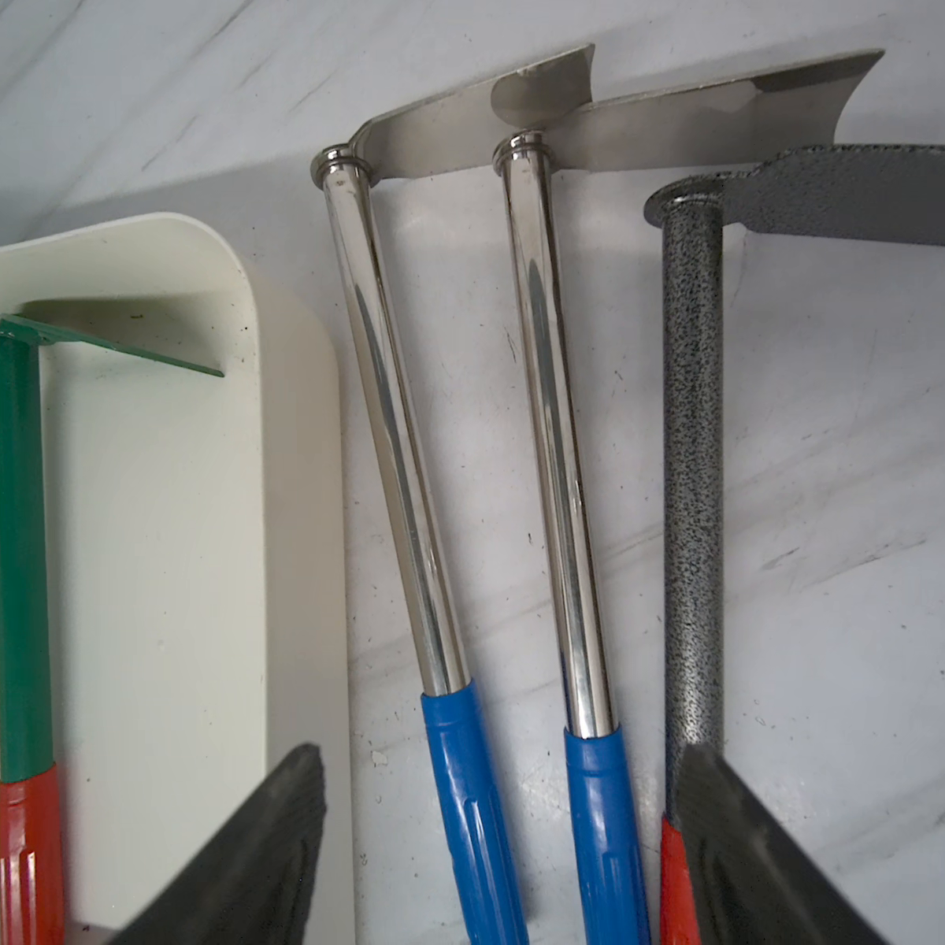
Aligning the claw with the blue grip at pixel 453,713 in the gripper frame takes 2.4 cm to the left and 10.6 cm down.
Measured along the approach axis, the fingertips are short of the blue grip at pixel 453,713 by 10.3 cm.
